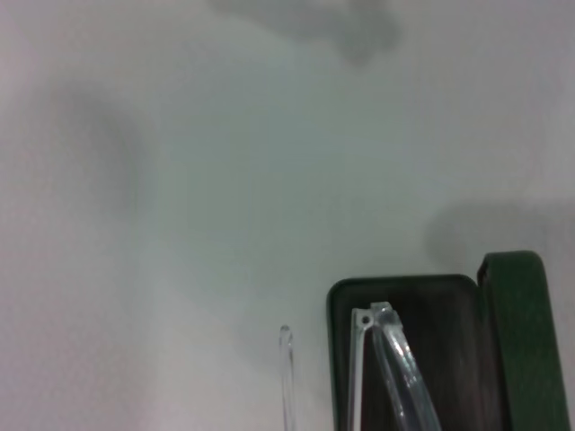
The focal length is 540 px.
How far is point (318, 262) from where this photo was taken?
0.240 metres

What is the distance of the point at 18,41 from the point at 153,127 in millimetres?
75

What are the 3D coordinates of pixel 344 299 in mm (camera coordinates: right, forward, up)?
(21, 227, -35)

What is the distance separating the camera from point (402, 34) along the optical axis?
0.874 feet

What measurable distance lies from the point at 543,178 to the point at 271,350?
14.7cm

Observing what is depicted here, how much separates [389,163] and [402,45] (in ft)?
0.199

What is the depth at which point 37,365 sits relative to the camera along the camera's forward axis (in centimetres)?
22.5

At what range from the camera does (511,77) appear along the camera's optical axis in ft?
0.867

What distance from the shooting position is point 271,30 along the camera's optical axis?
0.863 feet

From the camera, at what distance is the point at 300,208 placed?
245mm

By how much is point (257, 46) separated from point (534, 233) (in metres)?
0.155

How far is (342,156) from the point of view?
251 millimetres

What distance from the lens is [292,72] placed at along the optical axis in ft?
0.849

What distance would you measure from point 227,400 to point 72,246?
9.3 centimetres

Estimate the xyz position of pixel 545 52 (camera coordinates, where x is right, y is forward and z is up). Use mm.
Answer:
(123, 268, 80)

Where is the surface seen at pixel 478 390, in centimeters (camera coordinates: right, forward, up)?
(7.3, 21.7, -6.9)

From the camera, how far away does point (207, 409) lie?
225 millimetres

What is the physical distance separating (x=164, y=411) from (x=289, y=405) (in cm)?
5.1
